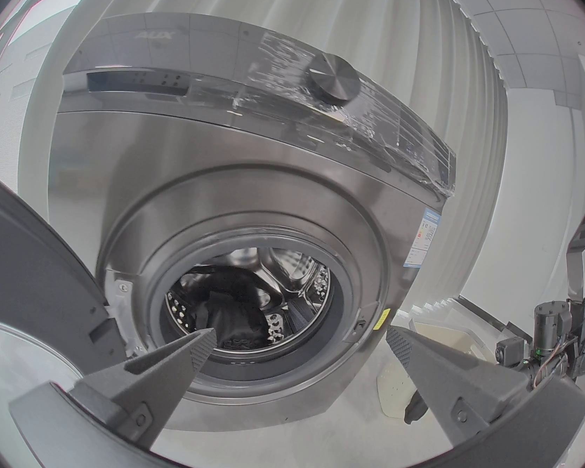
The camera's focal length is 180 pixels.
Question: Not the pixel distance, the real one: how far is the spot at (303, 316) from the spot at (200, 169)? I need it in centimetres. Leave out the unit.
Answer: 47.1

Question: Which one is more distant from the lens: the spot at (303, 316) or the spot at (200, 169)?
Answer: spot at (303, 316)

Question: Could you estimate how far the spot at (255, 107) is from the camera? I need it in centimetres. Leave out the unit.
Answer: 14.3

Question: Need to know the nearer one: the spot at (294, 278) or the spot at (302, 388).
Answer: spot at (302, 388)

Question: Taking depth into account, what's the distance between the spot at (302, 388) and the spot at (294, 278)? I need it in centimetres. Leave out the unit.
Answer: 33.9

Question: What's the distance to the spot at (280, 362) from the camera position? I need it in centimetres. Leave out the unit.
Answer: 33.6

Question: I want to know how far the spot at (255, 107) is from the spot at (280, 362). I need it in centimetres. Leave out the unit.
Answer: 43.1

